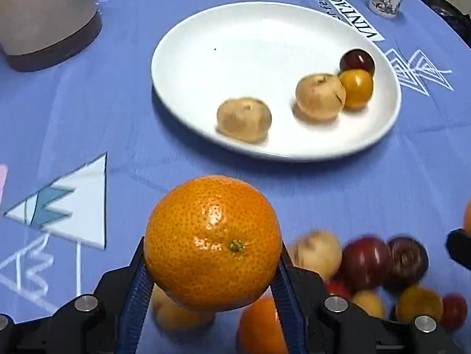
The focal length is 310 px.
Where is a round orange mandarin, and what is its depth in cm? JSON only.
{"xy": [212, 242], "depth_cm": 8.7}
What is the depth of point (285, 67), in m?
0.333
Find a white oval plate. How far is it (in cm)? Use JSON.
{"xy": [252, 34], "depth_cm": 36.9}
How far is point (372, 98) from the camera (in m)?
0.294
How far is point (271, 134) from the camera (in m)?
0.274
